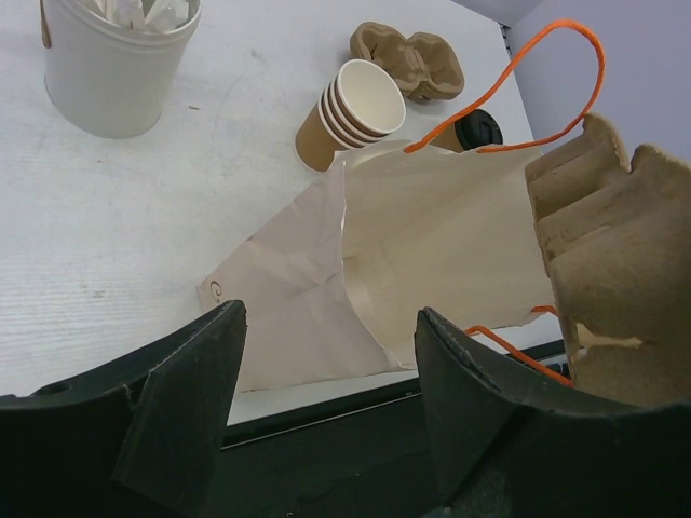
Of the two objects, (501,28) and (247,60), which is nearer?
(247,60)

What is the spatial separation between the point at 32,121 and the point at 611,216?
0.462 m

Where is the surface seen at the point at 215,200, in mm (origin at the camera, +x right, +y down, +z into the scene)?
(-139, -70, 462)

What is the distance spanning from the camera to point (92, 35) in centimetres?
30.0

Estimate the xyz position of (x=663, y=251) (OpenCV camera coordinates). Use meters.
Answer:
(0.093, -0.004, 0.122)

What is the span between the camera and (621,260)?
0.129m

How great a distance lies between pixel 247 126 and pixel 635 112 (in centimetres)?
72.4

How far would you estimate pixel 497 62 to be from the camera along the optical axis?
0.883 meters

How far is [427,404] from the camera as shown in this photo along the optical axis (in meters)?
0.124

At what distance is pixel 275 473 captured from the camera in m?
0.420

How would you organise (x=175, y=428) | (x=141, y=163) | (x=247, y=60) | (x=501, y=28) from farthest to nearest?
(x=501, y=28) → (x=247, y=60) → (x=141, y=163) → (x=175, y=428)

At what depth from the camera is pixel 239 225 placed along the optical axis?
1.542ft

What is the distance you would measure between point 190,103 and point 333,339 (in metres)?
0.369

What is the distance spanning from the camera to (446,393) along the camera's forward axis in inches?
4.00

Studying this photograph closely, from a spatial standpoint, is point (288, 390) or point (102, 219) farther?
point (288, 390)

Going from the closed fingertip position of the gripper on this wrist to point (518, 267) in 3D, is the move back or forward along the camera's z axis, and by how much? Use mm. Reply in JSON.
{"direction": "forward", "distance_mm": 222}

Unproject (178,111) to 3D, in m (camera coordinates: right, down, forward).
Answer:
(-0.182, -0.169, 0.467)

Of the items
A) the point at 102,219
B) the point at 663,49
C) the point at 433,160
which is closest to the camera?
the point at 433,160

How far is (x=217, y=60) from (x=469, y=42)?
22.01 inches

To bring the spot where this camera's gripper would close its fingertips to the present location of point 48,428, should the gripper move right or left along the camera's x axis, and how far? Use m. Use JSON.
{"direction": "left", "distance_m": 0.031}

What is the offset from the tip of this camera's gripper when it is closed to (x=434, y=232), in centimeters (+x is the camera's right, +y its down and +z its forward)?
(9.6, -4.8, 27.3)

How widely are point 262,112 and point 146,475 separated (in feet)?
1.665

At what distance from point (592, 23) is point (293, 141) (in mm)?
724

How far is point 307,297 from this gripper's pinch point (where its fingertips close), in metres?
0.105

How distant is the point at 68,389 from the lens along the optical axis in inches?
2.88

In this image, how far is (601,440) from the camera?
0.045 metres
